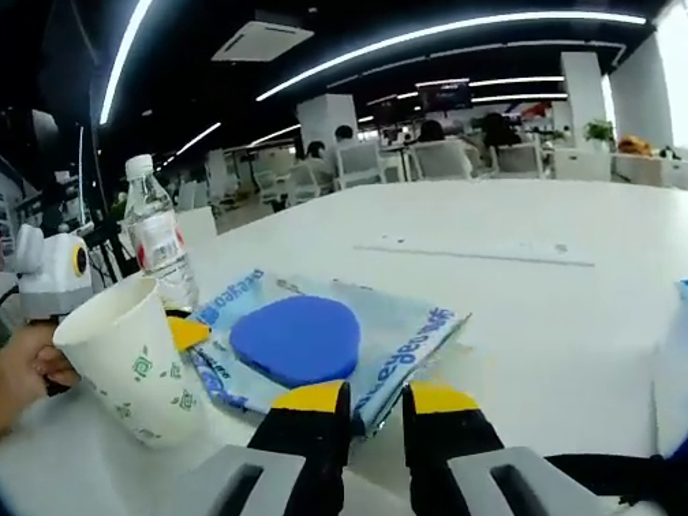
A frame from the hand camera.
A straight line from the surface at (x=346, y=374) to the paper cup seen at (x=134, y=359) would be eleven centimetres long.
Comparing how far the surface at (x=328, y=363) and the paper cup seen at (x=134, y=359) are from the camera, the farther is the surface at (x=328, y=363).
The depth of the surface at (x=467, y=290) is twenty-three centimetres.
The picture puts the surface at (x=575, y=134) at a depth of three hundred sixty-seven centimetres.
